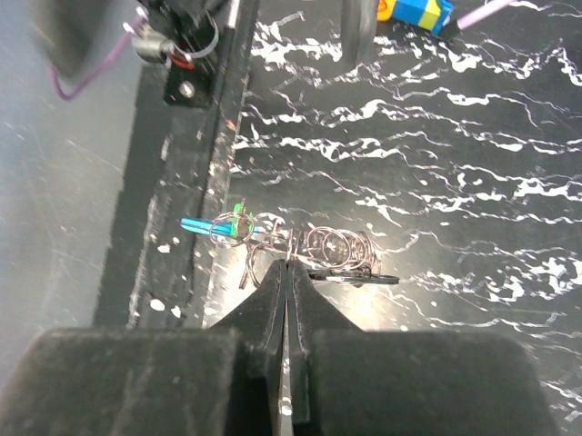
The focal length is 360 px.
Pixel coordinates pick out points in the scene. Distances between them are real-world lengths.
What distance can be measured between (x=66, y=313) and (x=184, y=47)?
1.316 ft

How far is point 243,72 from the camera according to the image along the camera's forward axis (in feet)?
1.661

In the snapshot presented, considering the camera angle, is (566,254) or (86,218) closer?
(566,254)

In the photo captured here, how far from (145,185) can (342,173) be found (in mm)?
275

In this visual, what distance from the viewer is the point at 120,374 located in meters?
0.031

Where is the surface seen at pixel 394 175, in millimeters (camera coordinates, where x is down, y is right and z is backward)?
(-60, 135, -469)

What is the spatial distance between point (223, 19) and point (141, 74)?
5.66 inches

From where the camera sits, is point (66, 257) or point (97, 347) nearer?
point (97, 347)

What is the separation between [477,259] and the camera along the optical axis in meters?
0.449

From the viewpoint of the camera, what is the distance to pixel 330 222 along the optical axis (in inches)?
18.52

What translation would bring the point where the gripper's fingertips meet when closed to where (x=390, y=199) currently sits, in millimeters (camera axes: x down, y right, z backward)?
(-49, 131, -317)

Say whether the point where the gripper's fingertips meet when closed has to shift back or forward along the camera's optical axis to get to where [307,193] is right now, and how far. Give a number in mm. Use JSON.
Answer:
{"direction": "forward", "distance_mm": 328}

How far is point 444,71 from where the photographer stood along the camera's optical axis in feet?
1.565

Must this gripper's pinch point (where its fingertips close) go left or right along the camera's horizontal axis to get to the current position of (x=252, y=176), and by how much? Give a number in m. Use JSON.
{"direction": "left", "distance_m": 0.052}

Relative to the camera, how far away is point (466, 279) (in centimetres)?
44.8

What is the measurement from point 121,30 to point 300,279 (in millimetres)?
572

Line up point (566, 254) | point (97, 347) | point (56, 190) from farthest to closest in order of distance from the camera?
point (56, 190) > point (566, 254) > point (97, 347)

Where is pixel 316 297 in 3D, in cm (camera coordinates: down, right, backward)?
(2.1, 0.7, -10.1)

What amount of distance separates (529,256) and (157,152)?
513mm

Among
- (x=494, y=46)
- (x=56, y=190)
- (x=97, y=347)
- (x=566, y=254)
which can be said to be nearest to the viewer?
(x=97, y=347)

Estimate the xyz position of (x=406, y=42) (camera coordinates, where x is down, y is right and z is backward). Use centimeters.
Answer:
(-24.7, 15.7, -48.6)

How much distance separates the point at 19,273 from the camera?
0.505m

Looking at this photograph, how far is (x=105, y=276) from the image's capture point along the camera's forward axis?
492 mm

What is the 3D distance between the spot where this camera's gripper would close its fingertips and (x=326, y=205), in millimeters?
330

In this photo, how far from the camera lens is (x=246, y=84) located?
1.652 ft

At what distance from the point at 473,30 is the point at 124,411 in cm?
58.9
